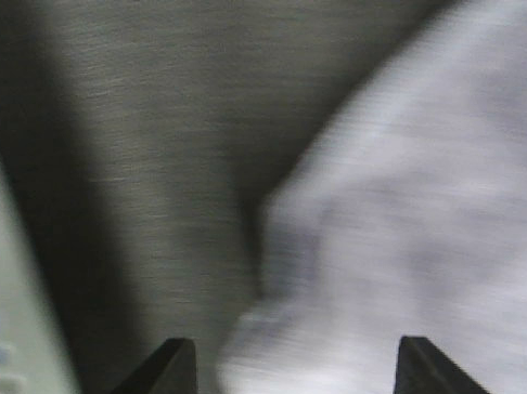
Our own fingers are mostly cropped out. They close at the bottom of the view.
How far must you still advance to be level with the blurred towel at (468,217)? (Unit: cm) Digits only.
5.0
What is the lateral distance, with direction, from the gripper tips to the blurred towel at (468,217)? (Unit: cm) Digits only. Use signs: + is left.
-5.3
